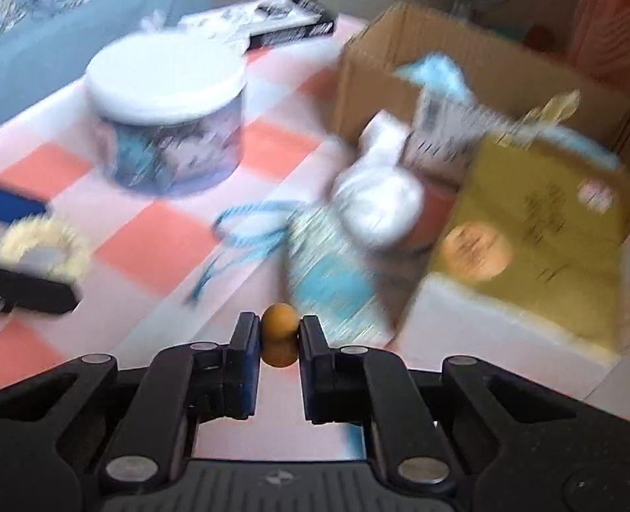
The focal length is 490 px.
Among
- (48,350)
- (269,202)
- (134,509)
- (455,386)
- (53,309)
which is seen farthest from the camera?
(269,202)

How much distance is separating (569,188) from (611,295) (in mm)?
72

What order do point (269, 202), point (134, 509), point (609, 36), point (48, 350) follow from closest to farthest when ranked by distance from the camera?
point (134, 509) < point (48, 350) < point (269, 202) < point (609, 36)

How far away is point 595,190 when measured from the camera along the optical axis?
9.83 inches

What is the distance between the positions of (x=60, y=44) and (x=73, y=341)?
63.6 centimetres

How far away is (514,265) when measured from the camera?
7.96 inches

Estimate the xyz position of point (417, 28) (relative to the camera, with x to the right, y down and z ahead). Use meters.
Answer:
(0.091, -0.193, 0.386)

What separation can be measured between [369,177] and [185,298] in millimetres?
120

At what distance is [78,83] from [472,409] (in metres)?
0.410

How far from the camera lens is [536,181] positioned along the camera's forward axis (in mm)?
244

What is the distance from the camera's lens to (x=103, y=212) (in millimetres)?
276

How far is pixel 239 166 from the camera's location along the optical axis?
0.319 m

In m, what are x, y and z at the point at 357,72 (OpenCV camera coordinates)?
(0.028, -0.116, 0.299)

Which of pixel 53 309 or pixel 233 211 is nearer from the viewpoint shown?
pixel 53 309

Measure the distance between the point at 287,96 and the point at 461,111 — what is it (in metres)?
0.158

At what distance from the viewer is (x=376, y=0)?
4.074 ft

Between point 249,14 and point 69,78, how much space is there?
421 mm

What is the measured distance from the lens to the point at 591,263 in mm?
208

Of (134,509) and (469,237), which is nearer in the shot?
(134,509)

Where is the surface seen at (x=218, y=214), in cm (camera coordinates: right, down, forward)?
(-5.7, -2.4, 28.6)

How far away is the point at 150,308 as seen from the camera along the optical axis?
0.235m

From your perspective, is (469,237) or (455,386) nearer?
(455,386)

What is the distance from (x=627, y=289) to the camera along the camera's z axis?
28.5cm
